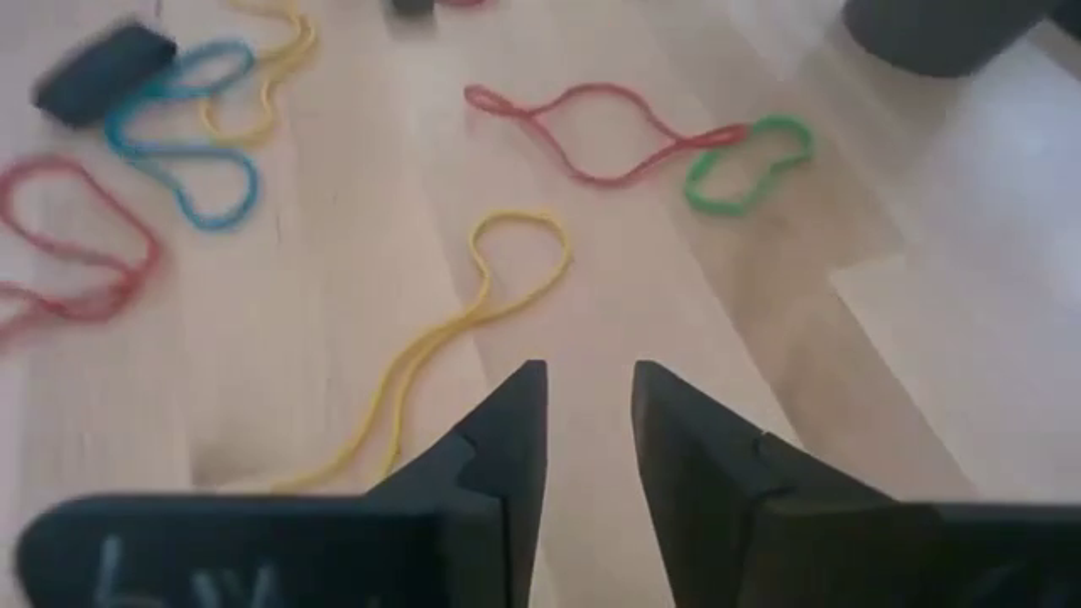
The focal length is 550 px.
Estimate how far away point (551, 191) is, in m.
0.231
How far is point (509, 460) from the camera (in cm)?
6.6
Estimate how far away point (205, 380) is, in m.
0.180
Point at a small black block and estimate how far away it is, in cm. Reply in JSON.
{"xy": [98, 75], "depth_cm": 22.7}
